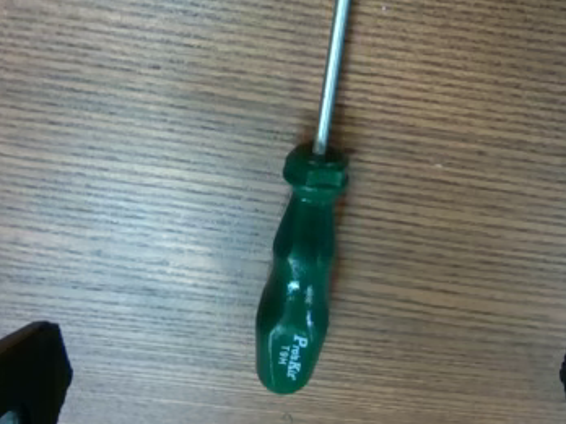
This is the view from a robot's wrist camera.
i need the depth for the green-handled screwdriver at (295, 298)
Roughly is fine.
13 centimetres.
